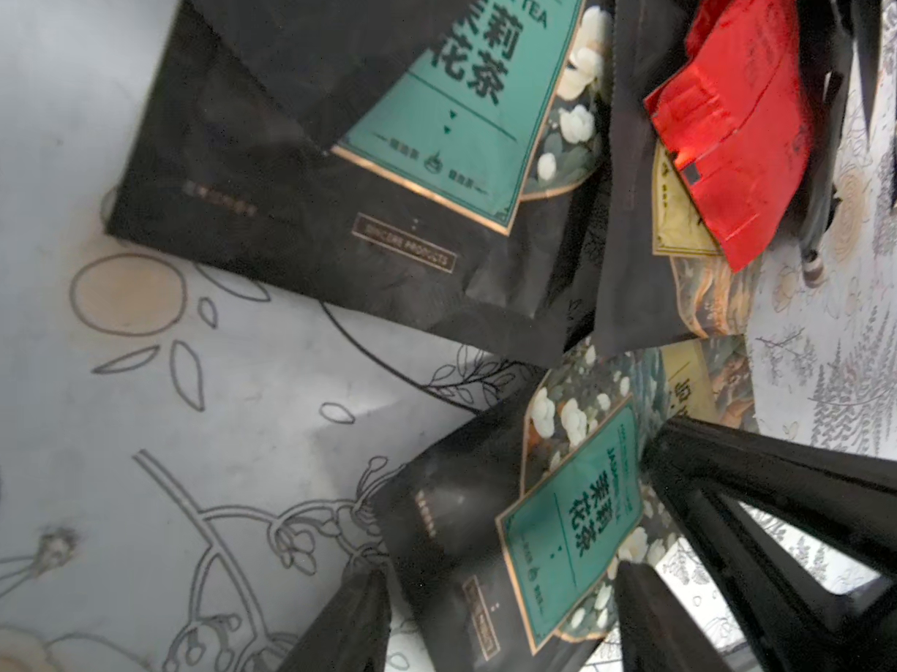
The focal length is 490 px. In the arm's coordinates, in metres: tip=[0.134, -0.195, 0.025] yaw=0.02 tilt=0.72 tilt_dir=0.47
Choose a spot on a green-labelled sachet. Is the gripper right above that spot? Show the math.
Green-labelled sachet: pixel (573, 534)
Going straight down, the gripper lands at: (478, 572)
Gap right in the picture ≈ 0.027 m
Gap up in the picture ≈ -0.004 m
Picture right, in the arm's axes = (cos(yaw), sin(yaw)) = (cos(0.02), sin(0.02)) = (1.000, 0.020)
Picture up, in the arm's axes = (-sin(yaw), cos(yaw)) = (-0.020, 1.000)
Move = gap right * picture right + gap up * picture up = 0.027 * (1.000, 0.020) + (-0.004) * (-0.020, 1.000) = (0.027, -0.003) m
New position = tip + move = (0.134, -0.195) + (0.027, -0.003) = (0.161, -0.198) m
Distance to move = sqrt(0.027^2 + (-0.003)^2) = 0.027 m
Lined up (within 0.02 m)? 0.027 >= 0.02, so no
